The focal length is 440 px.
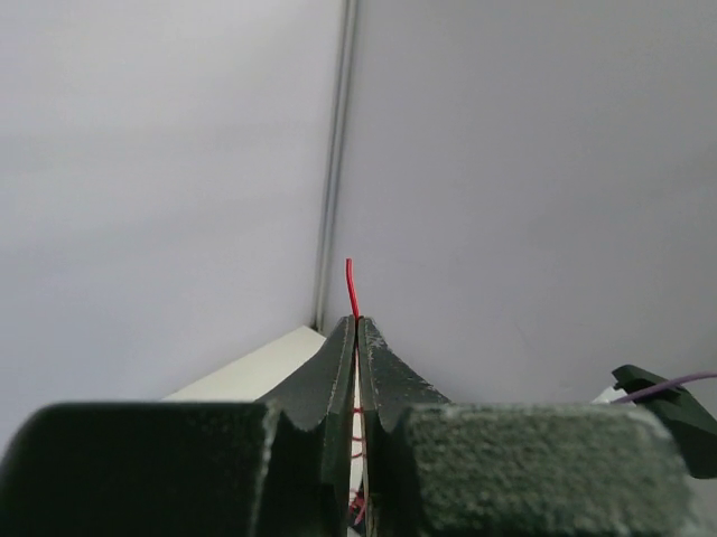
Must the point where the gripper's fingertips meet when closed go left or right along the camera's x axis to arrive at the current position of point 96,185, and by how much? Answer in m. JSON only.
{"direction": "left", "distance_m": 0.403}

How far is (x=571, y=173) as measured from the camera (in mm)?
772

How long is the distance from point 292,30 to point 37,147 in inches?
19.57

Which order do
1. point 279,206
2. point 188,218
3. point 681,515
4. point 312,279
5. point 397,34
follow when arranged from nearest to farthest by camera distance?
point 681,515 < point 188,218 < point 397,34 < point 279,206 < point 312,279

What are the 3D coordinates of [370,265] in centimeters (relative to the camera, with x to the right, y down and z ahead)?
(2.3, -2.4, 111.3)

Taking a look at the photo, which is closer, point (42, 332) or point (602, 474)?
point (602, 474)

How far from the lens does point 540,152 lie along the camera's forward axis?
79.3cm

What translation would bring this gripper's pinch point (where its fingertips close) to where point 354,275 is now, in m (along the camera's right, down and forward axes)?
(-0.016, -0.016, 1.006)

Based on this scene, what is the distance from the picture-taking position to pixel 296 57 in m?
0.87

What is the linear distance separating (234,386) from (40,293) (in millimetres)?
448

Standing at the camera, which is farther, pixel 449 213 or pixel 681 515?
pixel 449 213

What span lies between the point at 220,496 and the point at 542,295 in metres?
0.92

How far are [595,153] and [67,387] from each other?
99.2 cm

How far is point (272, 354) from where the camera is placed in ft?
3.65

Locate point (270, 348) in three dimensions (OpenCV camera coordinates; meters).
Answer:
(-0.233, 0.188, 1.130)

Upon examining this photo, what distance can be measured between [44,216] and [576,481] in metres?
0.77

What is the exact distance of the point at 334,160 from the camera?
3.505 ft

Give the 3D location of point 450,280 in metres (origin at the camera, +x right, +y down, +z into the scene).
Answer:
(0.200, 0.011, 0.984)

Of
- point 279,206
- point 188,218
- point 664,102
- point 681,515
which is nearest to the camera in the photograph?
point 681,515

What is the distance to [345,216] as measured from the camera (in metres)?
1.11

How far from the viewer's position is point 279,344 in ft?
3.79

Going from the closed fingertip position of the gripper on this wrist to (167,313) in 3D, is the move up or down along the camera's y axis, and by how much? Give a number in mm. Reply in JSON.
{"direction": "down", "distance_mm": 59}

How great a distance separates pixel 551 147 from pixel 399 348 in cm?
59.8

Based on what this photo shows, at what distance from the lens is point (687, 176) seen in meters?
0.68

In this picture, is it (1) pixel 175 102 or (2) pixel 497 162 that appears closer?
(1) pixel 175 102

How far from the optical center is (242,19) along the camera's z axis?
0.75 m

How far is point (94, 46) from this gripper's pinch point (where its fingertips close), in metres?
0.66
